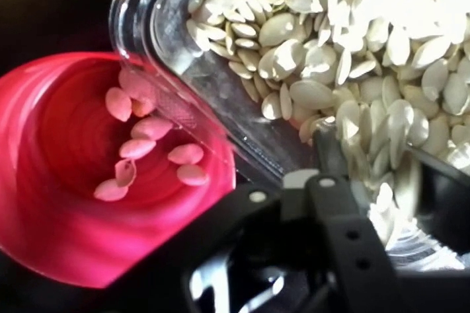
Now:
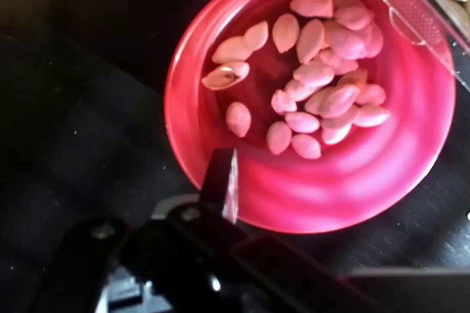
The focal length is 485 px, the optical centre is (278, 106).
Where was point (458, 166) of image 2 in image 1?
hidden
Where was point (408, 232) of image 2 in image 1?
hidden
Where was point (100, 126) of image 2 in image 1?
out of view
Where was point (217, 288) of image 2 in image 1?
on the gripper
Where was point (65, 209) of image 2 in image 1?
out of view
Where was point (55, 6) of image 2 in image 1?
out of view
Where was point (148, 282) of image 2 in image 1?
on the gripper
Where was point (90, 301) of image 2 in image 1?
on the gripper
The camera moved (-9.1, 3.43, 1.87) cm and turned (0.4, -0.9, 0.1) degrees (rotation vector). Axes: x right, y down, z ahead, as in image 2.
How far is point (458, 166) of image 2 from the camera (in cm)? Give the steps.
Match in image 1: hidden, so can't triangulate
Estimated depth ≈ 27.2 cm
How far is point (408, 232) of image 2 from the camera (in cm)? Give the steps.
Match in image 1: hidden, so can't triangulate
Estimated depth ≈ 28.6 cm
